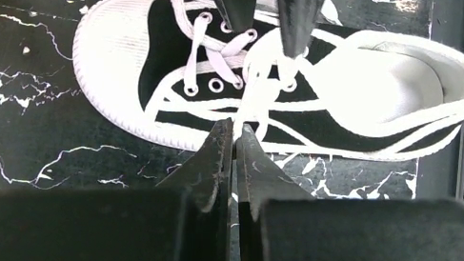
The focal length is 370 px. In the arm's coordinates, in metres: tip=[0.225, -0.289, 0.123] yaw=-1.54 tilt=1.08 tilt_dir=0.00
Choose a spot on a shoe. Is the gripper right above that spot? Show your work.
Shoe: pixel (161, 66)
Where the gripper would land: (229, 145)
Offset right in the image ≈ -0.042 m
Offset up in the image ≈ 0.044 m
Image right, in the arm's axes = (cos(yaw), sin(yaw)) = (cos(-1.54), sin(-1.54)) = (0.031, -1.000)
Image up, in the arm's axes = (-sin(yaw), cos(yaw)) = (1.000, 0.031)
Move = offset right * image right + offset up * image up = -0.042 * (0.031, -1.000) + 0.044 * (1.000, 0.031) = (0.043, 0.043) m
New position = tip + move = (0.225, -0.289) + (0.043, 0.043) = (0.268, -0.246) m
Length of the move = sqrt(0.043^2 + 0.043^2) = 0.061 m
Lined up (within 0.02 m)? 0.061 >= 0.02, so no
